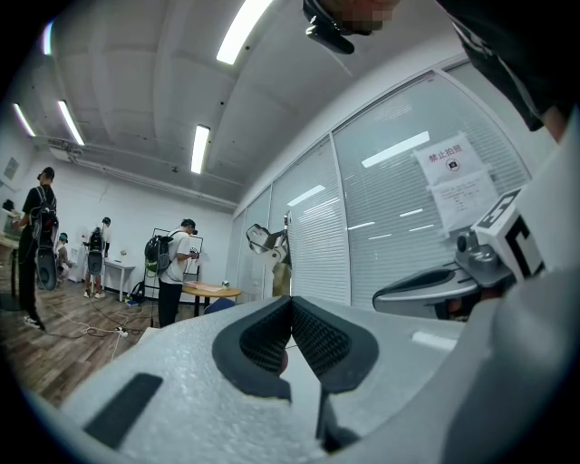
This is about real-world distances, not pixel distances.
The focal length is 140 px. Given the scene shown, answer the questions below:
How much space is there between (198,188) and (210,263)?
84.93 inches

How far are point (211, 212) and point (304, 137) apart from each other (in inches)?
126.94

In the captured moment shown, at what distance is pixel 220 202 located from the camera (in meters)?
3.396

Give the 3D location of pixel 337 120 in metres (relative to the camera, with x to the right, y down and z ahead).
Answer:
(0.493, -1.119, 1.154)

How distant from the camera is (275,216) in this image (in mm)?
1723

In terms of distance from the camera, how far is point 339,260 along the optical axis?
85.8cm

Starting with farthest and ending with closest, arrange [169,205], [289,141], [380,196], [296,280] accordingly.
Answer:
[169,205] > [289,141] > [296,280] > [380,196]

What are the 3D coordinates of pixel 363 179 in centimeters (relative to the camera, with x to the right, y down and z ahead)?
(50.8, -33.8, 84.3)

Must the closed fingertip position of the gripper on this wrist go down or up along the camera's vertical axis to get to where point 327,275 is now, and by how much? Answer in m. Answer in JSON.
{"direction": "down", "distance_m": 0.267}

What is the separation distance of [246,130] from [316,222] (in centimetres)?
259.8

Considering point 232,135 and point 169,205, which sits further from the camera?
point 169,205

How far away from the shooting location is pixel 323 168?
3.908 feet

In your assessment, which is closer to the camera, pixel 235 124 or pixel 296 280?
pixel 296 280

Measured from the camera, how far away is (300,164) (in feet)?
5.051

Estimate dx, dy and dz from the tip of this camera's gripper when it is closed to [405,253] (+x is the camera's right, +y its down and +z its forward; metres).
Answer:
(0.573, 0.069, 0.451)

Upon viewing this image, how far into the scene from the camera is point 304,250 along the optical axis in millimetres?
1157

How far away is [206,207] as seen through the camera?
3.532m

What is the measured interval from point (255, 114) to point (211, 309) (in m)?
3.061

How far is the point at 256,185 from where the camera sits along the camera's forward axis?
2720 mm

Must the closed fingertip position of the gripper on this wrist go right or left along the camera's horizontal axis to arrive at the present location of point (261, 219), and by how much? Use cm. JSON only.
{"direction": "left", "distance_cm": 44.2}

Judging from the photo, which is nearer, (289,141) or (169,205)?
(289,141)

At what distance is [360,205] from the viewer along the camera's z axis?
0.833 metres

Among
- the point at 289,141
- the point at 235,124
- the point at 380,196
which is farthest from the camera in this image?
the point at 235,124

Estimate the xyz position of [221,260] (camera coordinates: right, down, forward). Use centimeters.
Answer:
(-183.8, 85.2, 340.9)

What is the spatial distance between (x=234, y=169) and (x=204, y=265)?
269.7 centimetres

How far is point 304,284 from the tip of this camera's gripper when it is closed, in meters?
1.032

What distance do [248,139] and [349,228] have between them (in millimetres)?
2915
